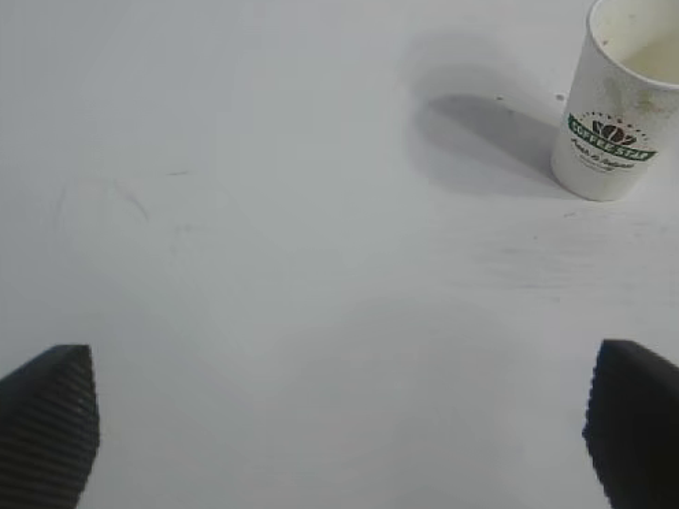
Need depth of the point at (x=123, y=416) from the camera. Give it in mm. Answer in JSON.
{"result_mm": 372}
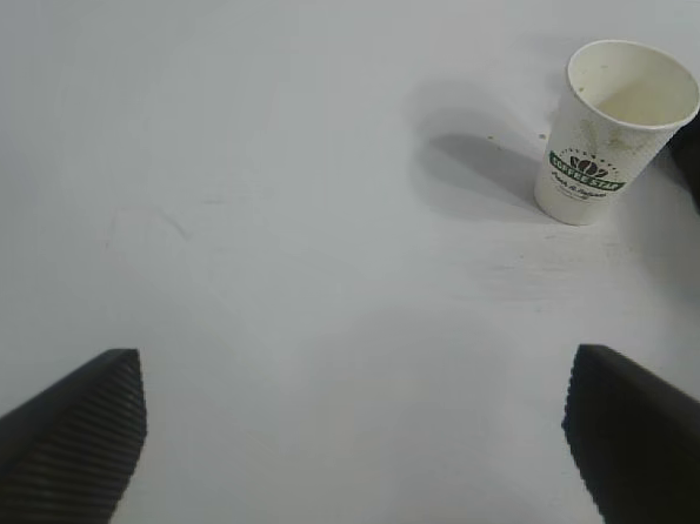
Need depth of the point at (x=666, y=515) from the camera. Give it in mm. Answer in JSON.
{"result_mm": 91}
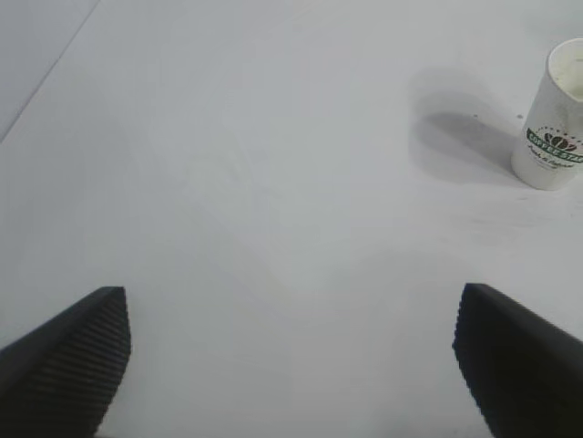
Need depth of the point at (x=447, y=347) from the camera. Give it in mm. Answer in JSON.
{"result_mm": 365}
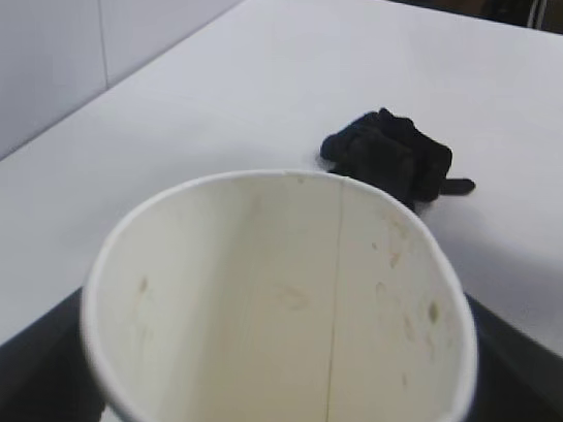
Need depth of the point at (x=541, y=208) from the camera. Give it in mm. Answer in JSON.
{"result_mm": 346}
